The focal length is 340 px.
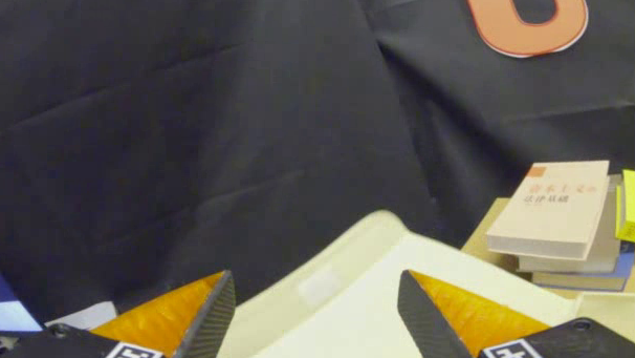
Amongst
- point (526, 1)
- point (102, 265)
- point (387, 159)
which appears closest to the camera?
point (526, 1)

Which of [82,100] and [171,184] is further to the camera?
[171,184]

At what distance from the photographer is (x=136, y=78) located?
62.8 centimetres

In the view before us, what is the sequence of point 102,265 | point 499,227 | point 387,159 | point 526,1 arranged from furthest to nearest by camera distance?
point 387,159, point 102,265, point 526,1, point 499,227

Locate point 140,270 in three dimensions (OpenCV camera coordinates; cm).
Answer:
(-44.3, 28.5, 74.8)

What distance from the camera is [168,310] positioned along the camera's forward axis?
0.11 metres

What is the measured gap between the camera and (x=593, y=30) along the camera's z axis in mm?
480

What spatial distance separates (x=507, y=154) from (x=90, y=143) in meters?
1.00

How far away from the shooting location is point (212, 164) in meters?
0.77

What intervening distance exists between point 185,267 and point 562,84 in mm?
1041

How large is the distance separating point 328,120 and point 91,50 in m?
0.60

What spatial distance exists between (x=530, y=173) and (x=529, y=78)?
274mm

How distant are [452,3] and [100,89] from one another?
2.883 feet

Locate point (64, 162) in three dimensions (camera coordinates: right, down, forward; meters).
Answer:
(-0.560, -0.013, 0.593)

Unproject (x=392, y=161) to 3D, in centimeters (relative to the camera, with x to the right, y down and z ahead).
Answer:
(20.6, -5.3, 91.6)

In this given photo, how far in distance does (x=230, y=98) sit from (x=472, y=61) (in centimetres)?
61.0

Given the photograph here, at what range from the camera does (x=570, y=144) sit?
645mm

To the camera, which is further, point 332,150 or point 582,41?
point 332,150

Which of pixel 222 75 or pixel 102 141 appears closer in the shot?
pixel 102 141

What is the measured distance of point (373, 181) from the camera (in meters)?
0.91

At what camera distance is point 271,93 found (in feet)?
2.52

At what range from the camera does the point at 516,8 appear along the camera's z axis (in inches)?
23.35

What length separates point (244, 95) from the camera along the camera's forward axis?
2.469 feet
